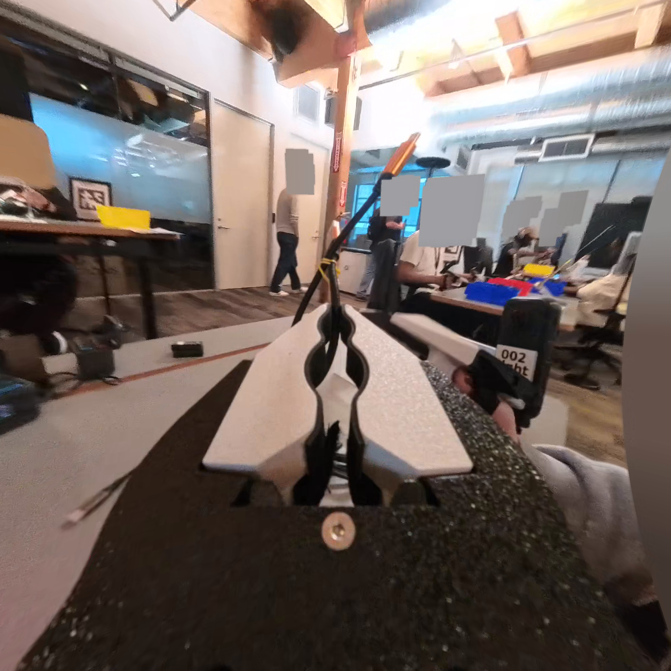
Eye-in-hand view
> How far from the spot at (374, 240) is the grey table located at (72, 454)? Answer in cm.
301.1 cm
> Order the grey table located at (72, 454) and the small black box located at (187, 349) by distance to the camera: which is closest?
The grey table
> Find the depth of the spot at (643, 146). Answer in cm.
436.0 cm
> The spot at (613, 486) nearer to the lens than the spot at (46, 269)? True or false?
True
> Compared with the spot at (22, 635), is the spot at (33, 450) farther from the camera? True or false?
True
